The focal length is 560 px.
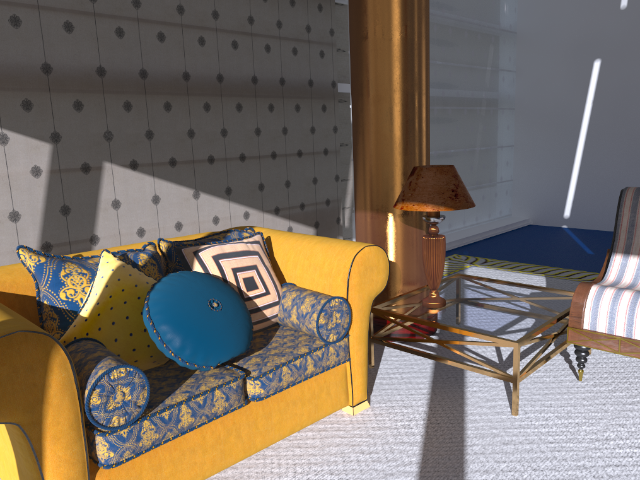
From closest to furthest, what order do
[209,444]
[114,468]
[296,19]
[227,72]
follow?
[114,468] → [209,444] → [227,72] → [296,19]

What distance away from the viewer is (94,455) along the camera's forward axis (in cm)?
186

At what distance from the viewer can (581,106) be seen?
7133 millimetres

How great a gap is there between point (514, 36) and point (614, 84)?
1.49 metres

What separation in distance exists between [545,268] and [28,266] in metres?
4.55

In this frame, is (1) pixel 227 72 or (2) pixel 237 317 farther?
(1) pixel 227 72

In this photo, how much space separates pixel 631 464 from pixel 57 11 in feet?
13.1

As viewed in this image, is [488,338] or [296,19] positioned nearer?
[488,338]

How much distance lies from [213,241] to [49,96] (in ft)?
5.90

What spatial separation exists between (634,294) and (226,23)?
352 cm

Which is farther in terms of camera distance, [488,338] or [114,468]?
[488,338]

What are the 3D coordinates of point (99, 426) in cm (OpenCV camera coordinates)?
(-70, 59, 179)

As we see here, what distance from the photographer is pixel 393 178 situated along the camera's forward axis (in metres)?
3.44

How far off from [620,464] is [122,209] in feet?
11.1

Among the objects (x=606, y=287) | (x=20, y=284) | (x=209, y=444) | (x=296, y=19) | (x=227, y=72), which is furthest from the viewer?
(x=296, y=19)

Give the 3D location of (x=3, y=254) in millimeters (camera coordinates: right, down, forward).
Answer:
(-1964, 91, 3519)

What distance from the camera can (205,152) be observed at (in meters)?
4.48

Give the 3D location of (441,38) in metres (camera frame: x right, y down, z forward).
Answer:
(1.38, -2.28, 6.35)

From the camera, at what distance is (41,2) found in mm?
3536

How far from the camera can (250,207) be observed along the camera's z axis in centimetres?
485

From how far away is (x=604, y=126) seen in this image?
22.9 ft

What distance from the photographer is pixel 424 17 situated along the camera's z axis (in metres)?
3.35

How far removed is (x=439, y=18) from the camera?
20.6ft
